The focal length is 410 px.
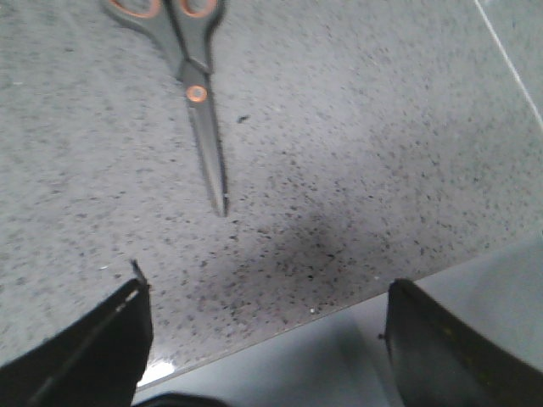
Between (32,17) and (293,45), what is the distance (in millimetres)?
175

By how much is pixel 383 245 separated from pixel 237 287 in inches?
3.74

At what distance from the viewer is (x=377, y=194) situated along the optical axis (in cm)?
27.2

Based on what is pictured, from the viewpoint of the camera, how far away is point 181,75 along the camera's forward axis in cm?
27.1

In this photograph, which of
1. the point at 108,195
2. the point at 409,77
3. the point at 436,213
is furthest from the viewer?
the point at 409,77

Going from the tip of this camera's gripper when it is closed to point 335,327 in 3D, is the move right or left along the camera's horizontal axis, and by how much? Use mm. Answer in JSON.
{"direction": "right", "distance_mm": 35}

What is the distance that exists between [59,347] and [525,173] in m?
0.30

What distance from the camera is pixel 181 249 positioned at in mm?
249

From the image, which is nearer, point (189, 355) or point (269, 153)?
point (189, 355)

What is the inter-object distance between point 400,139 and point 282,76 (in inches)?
3.60

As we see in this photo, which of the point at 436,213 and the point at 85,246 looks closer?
the point at 85,246

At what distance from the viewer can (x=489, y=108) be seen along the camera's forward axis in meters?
0.30

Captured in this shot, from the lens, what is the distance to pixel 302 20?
0.30 meters

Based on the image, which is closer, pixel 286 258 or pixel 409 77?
pixel 286 258

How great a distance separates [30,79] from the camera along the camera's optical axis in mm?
266

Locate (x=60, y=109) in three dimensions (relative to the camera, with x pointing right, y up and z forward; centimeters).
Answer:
(-13.4, 5.3, 26.2)

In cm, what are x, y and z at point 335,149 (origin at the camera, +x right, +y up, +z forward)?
(4.1, 3.0, 27.6)

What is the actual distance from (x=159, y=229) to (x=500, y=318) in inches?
8.50

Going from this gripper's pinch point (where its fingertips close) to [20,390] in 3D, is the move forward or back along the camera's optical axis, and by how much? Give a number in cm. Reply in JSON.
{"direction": "back", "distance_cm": 5.2}

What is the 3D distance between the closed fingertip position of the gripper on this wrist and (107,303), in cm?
4.5

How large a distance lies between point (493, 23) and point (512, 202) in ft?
0.46

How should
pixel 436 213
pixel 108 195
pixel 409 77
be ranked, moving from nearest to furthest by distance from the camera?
pixel 108 195 → pixel 436 213 → pixel 409 77

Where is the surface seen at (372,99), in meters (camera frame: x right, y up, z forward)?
(0.068, 0.066, 0.289)

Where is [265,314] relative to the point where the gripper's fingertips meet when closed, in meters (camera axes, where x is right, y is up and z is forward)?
(-0.006, -0.039, 0.127)

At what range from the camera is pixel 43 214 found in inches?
9.65

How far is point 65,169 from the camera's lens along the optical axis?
0.25 metres

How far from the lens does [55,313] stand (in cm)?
23.2
